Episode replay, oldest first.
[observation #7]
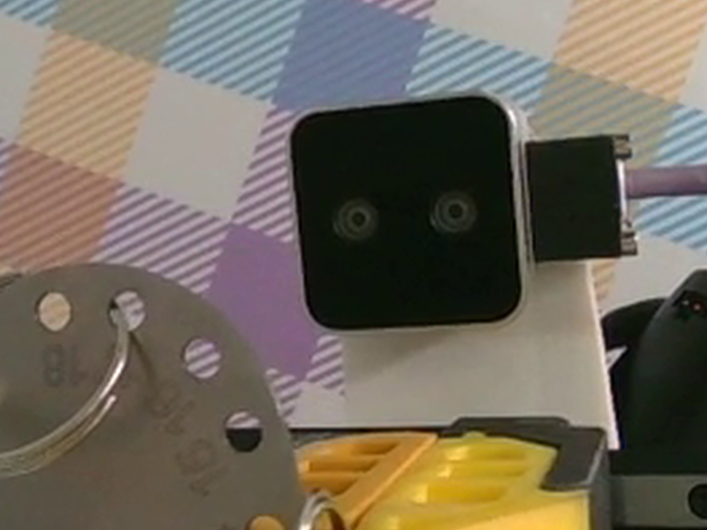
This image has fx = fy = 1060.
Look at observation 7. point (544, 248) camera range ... 19.1 centimetres
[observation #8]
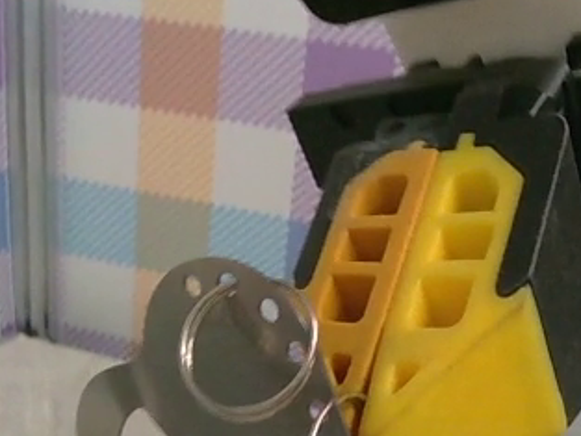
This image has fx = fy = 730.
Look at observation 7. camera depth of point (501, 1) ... 72.3 centimetres
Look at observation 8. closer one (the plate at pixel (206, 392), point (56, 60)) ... the plate at pixel (206, 392)
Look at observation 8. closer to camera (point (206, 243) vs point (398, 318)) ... point (398, 318)
